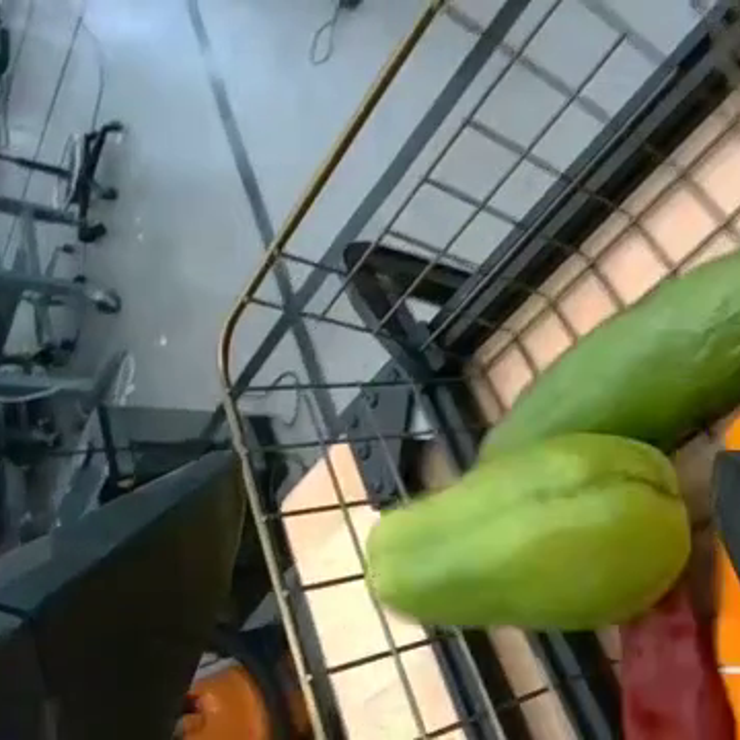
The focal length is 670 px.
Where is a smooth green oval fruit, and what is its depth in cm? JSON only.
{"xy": [543, 547], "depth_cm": 20.5}
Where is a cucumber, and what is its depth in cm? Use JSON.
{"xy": [667, 366], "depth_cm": 21.3}
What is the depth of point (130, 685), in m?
0.073
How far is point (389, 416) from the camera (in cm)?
34.2
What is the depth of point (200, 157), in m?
2.715
